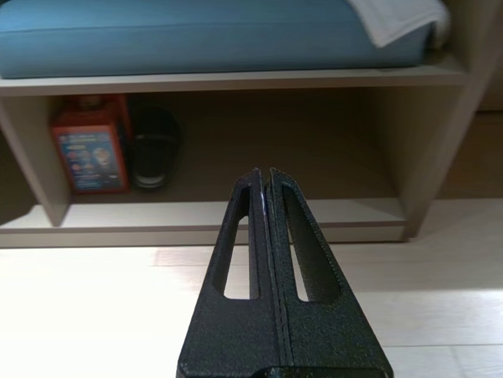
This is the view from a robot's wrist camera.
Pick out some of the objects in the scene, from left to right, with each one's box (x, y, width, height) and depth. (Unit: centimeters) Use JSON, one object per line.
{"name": "red box", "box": [51, 94, 80, 100], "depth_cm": 84.8}
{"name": "black shoe", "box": [131, 107, 49, 82], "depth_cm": 99.3}

